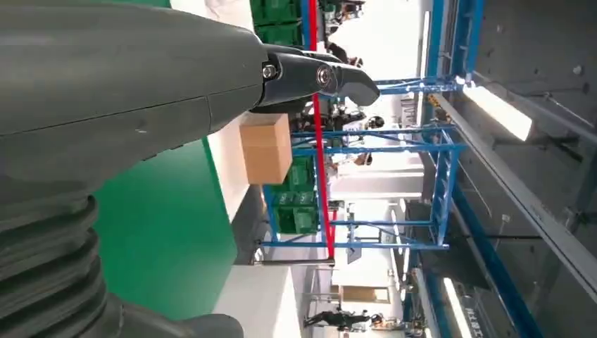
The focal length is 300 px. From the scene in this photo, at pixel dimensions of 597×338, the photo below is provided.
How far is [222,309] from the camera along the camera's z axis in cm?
146.7
